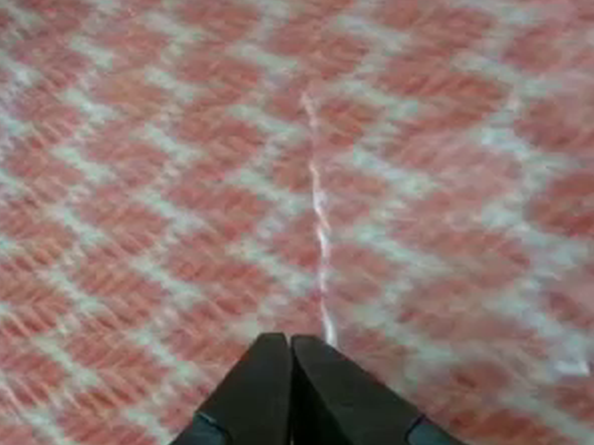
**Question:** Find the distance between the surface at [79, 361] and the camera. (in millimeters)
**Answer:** 130 mm

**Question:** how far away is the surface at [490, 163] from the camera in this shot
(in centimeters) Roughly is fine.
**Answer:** 13 cm

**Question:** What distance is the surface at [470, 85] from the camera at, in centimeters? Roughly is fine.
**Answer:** 13 cm

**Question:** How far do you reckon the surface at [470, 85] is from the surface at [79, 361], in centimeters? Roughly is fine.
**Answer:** 10 cm

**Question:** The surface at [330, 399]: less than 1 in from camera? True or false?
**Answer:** false

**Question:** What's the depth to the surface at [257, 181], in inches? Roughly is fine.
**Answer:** 5 in

